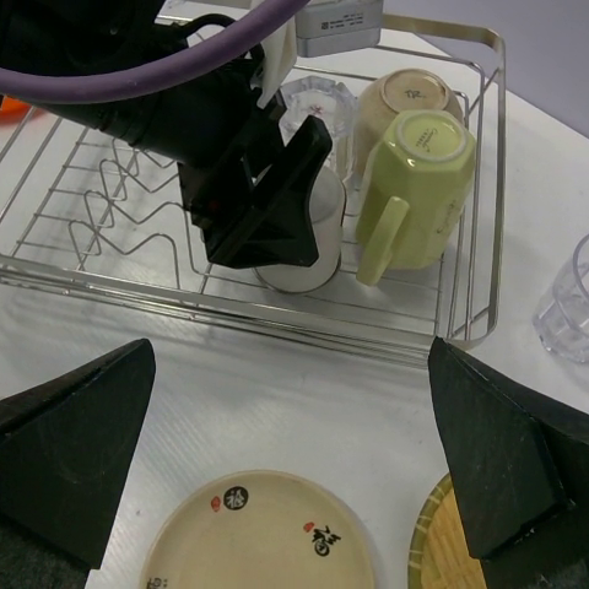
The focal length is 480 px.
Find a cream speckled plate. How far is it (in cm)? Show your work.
Pixel: (257, 528)
Edges: (161, 530), (361, 530)
Span in the image = 361 - 161 = 200 px
Real span ≈ 13.6 cm
Depth = focal length × real span / span in the image = 480 × 13.6 / 200 = 32.6 cm
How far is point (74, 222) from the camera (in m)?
0.454
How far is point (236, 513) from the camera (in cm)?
33.7
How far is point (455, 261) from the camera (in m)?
0.438
